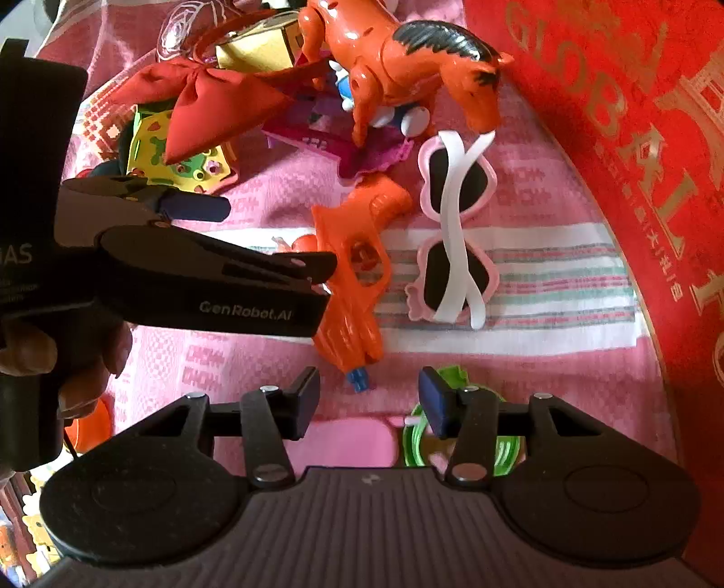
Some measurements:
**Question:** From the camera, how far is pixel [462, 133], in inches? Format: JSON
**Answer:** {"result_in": 9.2}

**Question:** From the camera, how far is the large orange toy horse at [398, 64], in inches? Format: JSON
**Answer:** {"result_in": 5.5}

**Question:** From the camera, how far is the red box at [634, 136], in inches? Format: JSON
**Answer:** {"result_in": 4.7}

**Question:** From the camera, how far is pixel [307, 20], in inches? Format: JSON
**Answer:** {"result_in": 6.2}

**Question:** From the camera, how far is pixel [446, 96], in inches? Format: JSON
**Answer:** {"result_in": 9.8}

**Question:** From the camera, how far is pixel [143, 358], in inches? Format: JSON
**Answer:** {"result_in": 9.8}

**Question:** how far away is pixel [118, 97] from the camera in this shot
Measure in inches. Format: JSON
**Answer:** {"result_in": 7.1}

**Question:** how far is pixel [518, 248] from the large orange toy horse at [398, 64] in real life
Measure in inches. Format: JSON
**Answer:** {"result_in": 5.1}

